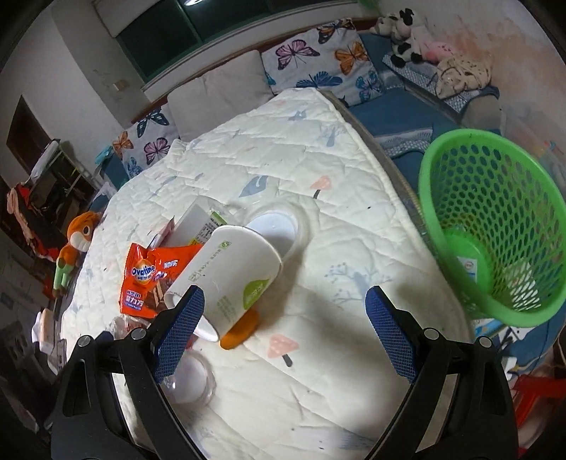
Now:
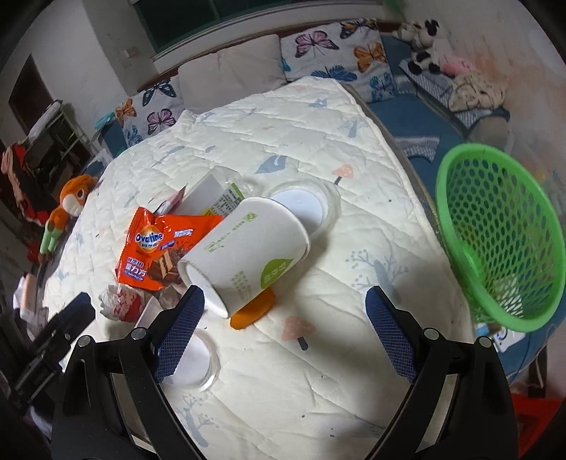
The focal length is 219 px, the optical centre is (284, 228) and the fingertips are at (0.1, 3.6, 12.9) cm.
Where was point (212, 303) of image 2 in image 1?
[202, 329]
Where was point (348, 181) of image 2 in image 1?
[326, 193]
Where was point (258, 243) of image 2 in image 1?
[235, 268]
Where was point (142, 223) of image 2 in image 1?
[136, 258]
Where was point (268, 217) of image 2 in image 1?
[240, 244]
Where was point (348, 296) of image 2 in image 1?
[330, 311]
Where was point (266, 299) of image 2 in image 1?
[251, 319]
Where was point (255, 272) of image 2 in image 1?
[236, 295]
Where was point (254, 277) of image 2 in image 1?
[236, 299]
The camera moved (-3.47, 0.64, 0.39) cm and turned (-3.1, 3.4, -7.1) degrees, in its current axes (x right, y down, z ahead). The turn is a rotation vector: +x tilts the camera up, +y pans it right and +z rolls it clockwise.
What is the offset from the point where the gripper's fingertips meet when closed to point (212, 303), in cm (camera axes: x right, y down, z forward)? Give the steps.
Same point in image 1: (202, 329)
Lens distortion: too large to triangulate
Estimated depth ≈ 14.1 cm
Right of the camera ≈ -5.0 cm
Down from the camera ≈ 5.2 cm
From the fingertips = (right, down, depth) - fingertips = (-5.0, 5.2, 14.1) - (0.1, 3.6, 12.9) = (-5.1, 1.6, 1.2) cm
Would the fingertips close on that exact spot? no
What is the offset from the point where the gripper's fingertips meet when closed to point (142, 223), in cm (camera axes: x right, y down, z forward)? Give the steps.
Same point in image 1: (136, 258)
Lens distortion: too large to triangulate
Estimated depth ≈ 19.4 cm
Right of the camera ≈ -15.0 cm
Down from the camera ≈ -0.5 cm
From the fingertips = (right, down, depth) - fingertips = (-15.0, -0.5, 19.4) - (0.1, 3.6, 12.9) = (-15.1, -4.1, 6.5) cm
Would the fingertips close on that exact spot? no
